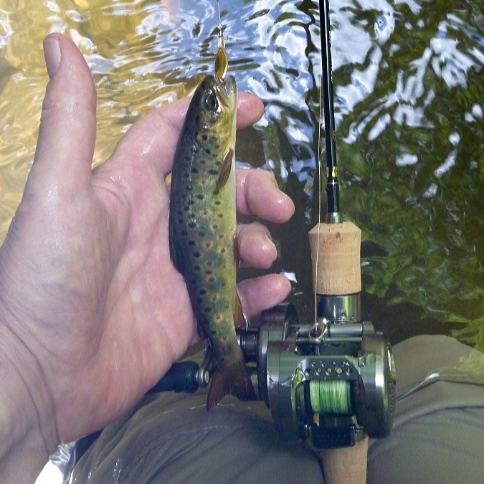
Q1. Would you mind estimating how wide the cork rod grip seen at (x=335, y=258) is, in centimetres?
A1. I'd estimate 2.1 centimetres.

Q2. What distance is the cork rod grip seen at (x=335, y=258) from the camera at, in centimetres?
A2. The cork rod grip seen at (x=335, y=258) sits about 36.5 centimetres away.

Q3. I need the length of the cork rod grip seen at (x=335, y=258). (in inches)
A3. It comes to about 1.2 inches.

